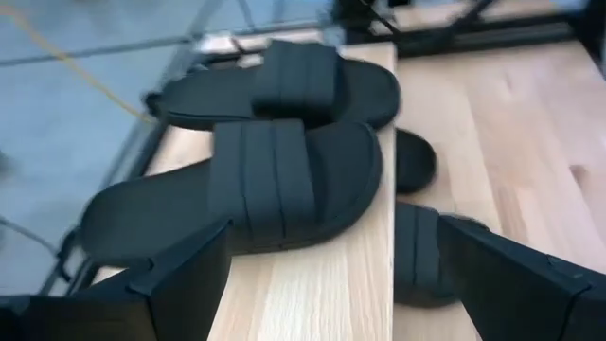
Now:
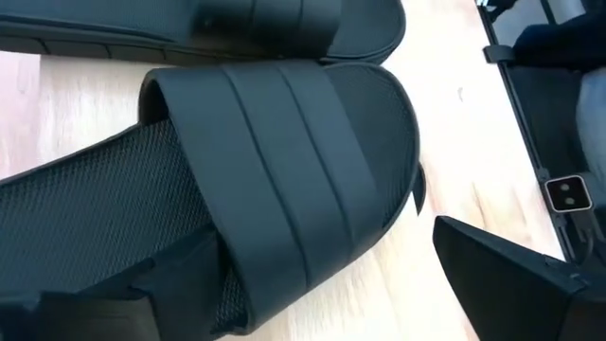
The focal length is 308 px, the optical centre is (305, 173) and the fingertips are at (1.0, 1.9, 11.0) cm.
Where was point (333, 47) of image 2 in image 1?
[345, 116]
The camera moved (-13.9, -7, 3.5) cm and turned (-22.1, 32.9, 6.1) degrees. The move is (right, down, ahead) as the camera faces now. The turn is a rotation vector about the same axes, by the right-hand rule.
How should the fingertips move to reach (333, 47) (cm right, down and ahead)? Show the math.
In image 1: (345, 116)
Lens distortion: small
Corrected for the turn = (345, 116) rotated by (22.1, -32.9, -6.1) degrees = (129, -37)
Parallax in x = 129 - 333 = -204 px
Pixels from centre = 129 - 305 = -176 px
Depth = (focal length · move right - pixels from centre · move ahead) / parallax = (308 · (-13.9) - (-176) · 3.5) / (-204) = (-4281.2 - (-616)) / (-204) = -3665.2 / (-204) = 18.0 cm
Right of the camera = (x - centre x) · depth / focal length = (333 - 305) · 18.0 / 308 = 1.6 cm
Down from the camera = (y - centre y) · depth / focal length = (47 - 173) · 18.0 / 308 = -7.4 cm
Offset = (right, down, depth) - fingertips = (1.6, -7.4, 18.0) - (1.0, 1.9, 11.0) = (0.6, -9.3, 7.0) cm
Would the fingertips close on that exact spot? no
